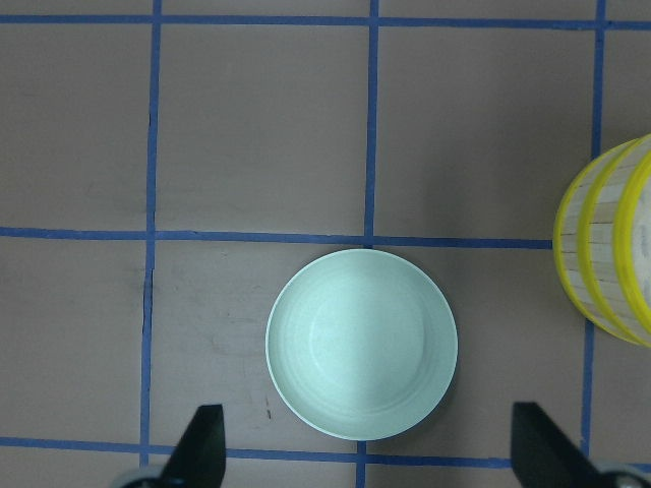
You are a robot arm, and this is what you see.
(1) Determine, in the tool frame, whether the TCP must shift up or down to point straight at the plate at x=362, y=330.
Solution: down
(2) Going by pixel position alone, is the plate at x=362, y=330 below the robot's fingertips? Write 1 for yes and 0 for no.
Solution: 0
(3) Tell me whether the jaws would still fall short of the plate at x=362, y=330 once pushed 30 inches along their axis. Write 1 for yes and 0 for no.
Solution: 0
